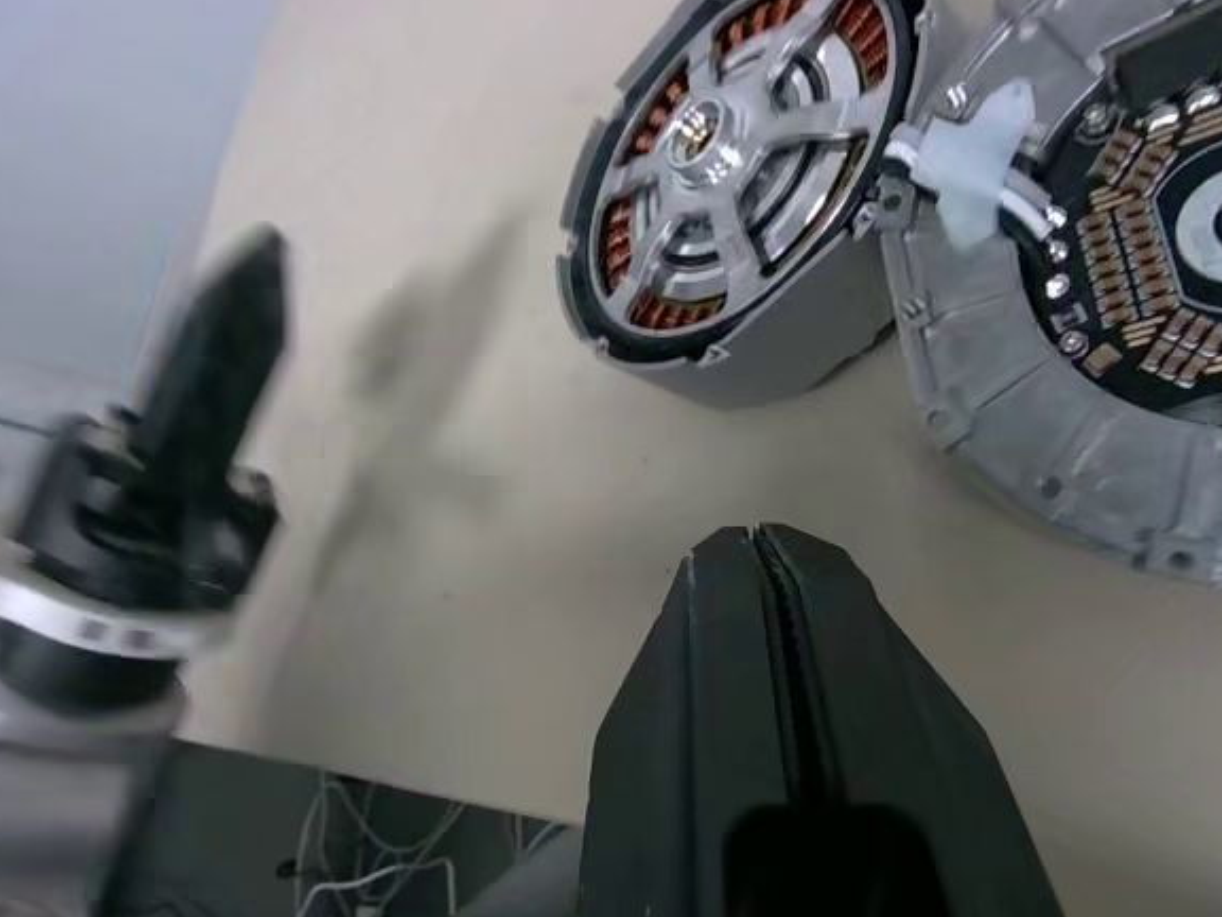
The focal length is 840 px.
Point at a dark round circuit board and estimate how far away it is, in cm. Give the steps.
Pixel: (1189, 283)
Edge pixels: (1184, 28), (1184, 402)
Span in pixels = 402 − 28 = 374 px
True span ≈ 4.9 cm
Distance from the camera = focal length × true span / span in pixels = 840 × 4.9 / 374 = 11.0 cm
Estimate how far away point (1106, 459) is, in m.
0.106
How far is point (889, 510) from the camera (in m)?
0.144
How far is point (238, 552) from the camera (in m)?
0.251
